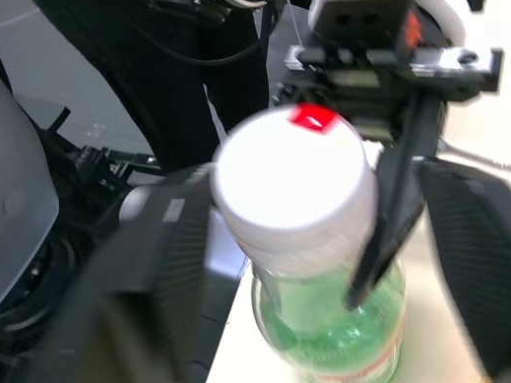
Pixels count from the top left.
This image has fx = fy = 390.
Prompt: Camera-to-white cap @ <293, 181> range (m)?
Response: 0.086 metres

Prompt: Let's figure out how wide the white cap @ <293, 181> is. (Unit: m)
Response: 0.034 metres

